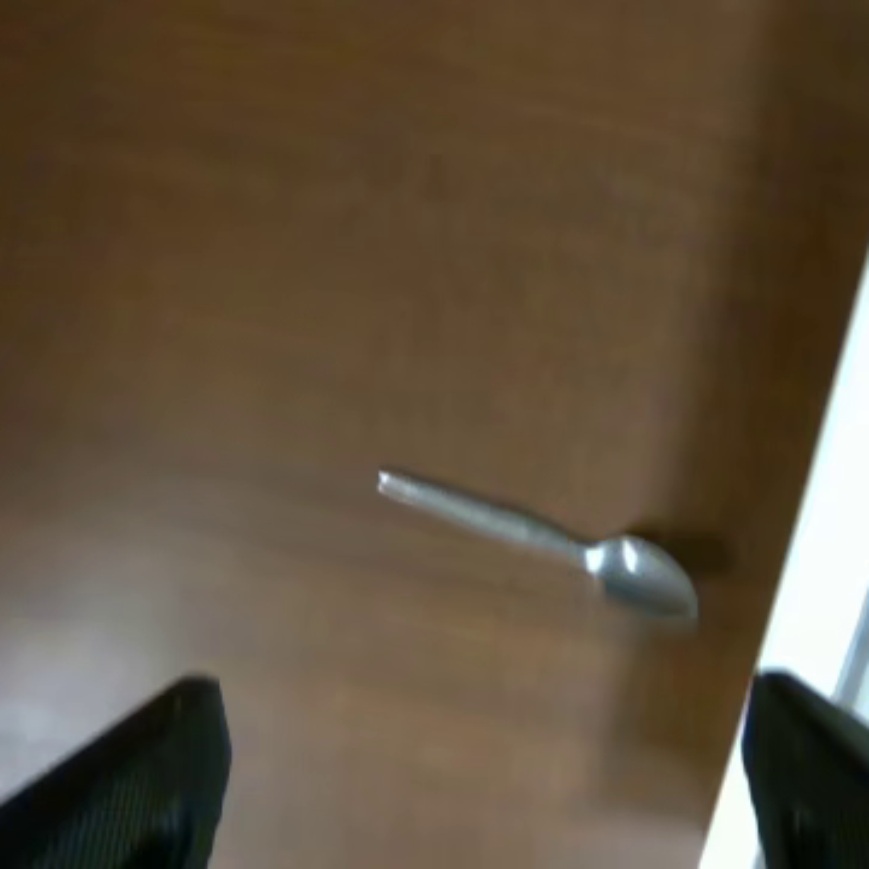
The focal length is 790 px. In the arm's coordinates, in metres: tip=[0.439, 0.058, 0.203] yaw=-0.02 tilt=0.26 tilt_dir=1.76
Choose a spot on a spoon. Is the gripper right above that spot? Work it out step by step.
Spoon: pixel (638, 575)
Spot straight below the gripper: (522, 414)
Gap right in the picture ≈ 0.048 m
Gap up in the picture ≈ -0.066 m
Picture right, in the arm's axes = (cos(yaw), sin(yaw)) = (cos(-0.02), sin(-0.02)) = (1.000, -0.020)
Picture up, in the arm's axes = (-sin(yaw), cos(yaw)) = (0.020, 1.000)
Move = gap right × picture right + gap up × picture up = 0.048 × (1.000, -0.020) + (-0.066) × (0.020, 1.000) = (0.047, -0.067) m
Target = tip + move = (0.439, 0.058) + (0.047, -0.067) = (0.486, -0.009) m
Distance to move = √(0.047² + (-0.067)²) = 0.082 m
Lined up (within 0.02 m)? 0.082 ≥ 0.02, so no
